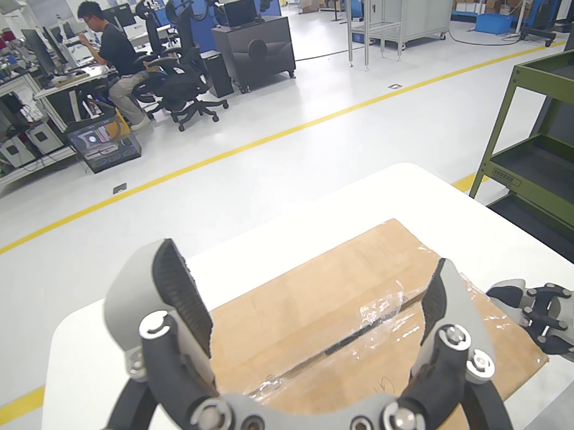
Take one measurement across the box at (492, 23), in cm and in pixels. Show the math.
Actual size ~ 51.8 cm
Opposite edges: (476, 21), (510, 26)
Apparent size = sqrt((510 - 476)**2 + (26 - 21)**2) = 34 px
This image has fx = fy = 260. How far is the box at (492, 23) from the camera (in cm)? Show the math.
Distance = focal length * actual size / apparent size = 260 * 51.8 / 34 = 396.1 cm
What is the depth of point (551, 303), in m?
0.282
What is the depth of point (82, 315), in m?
0.546
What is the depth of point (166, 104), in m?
2.760
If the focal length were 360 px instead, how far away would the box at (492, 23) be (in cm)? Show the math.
Distance = focal length * actual size / apparent size = 360 * 51.8 / 34 = 548.5 cm
